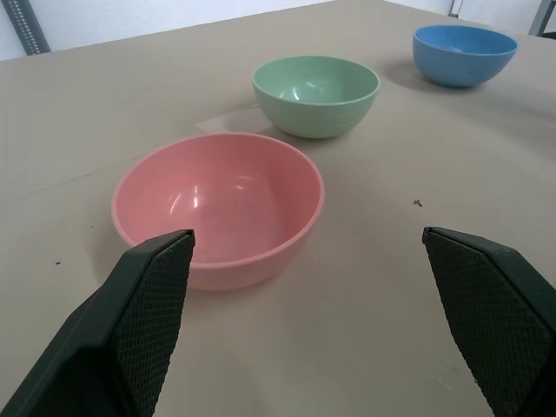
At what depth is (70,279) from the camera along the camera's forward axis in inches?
9.40

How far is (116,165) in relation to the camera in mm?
345

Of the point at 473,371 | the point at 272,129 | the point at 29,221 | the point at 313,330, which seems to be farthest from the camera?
the point at 272,129

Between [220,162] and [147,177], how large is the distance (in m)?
0.061

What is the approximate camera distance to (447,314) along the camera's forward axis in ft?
0.293

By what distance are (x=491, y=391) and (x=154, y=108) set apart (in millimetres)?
456

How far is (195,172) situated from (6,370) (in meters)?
0.175

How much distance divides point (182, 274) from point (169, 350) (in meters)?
0.020

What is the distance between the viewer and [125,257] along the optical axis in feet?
0.247

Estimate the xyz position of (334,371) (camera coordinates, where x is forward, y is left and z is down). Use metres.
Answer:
(0.189, -0.031, 0.090)

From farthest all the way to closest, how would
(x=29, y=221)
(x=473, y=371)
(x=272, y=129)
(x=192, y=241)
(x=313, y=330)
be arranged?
(x=272, y=129) > (x=29, y=221) > (x=313, y=330) > (x=192, y=241) > (x=473, y=371)

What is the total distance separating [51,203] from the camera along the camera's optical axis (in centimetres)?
30.3

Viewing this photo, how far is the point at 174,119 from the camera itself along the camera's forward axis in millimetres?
414

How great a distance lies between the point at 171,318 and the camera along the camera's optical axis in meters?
0.082

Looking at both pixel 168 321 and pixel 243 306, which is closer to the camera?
pixel 168 321

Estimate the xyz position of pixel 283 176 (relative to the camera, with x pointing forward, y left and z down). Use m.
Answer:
(0.272, -0.004, -0.026)

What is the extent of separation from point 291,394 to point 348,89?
0.327m

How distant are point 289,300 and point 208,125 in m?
0.253

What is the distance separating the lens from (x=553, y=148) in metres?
0.361

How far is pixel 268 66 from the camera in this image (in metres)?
0.397

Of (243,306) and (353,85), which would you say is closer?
(243,306)

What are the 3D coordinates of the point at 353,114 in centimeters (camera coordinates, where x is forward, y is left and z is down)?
(33.6, -7.4, -9.4)
